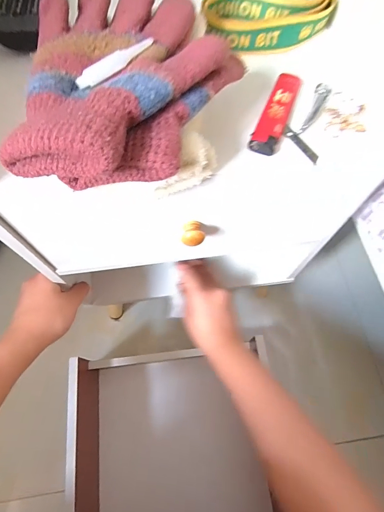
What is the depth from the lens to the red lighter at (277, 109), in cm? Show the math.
Opposite edges: (294, 75), (259, 154)
Actual span across the line of sight ~ 6.6 cm
Span in pixels = sqrt((294 - 259)**2 + (154 - 75)**2) = 86 px
Focal length ~ 320 px
Distance from the camera = focal length * actual span / span in pixels = 320 * 6.6 / 86 = 24.6 cm
